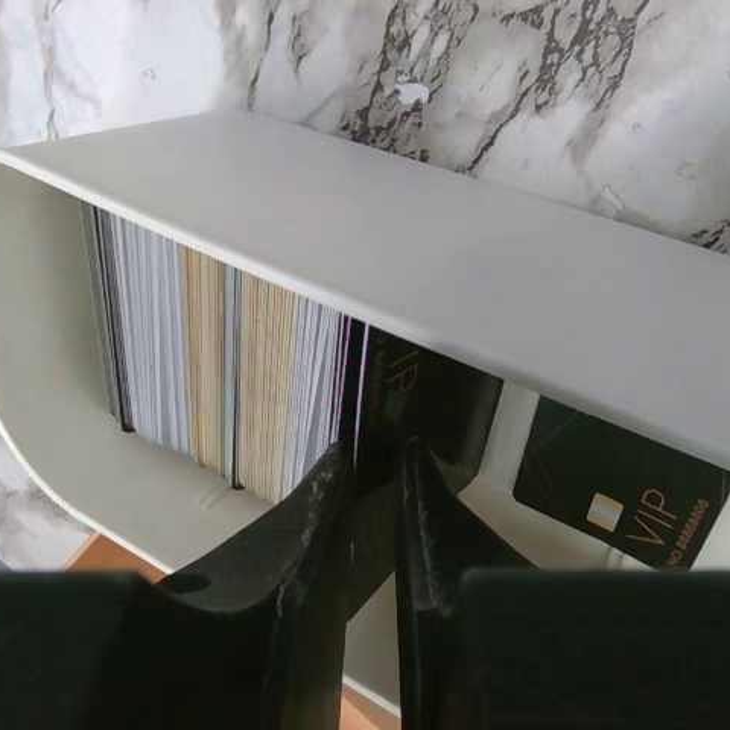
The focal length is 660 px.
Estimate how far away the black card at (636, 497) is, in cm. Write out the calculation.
Real size ≈ 5.3 cm
Edges: (524, 452), (711, 527)
Size in pixels = √((711 - 524)² + (527 - 452)²) = 201 px
Depth = focal length · real size / size in pixels = 660 · 5.3 / 201 = 17.4 cm
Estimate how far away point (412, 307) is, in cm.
10.3
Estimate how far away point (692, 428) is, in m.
0.086
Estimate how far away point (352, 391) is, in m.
0.138
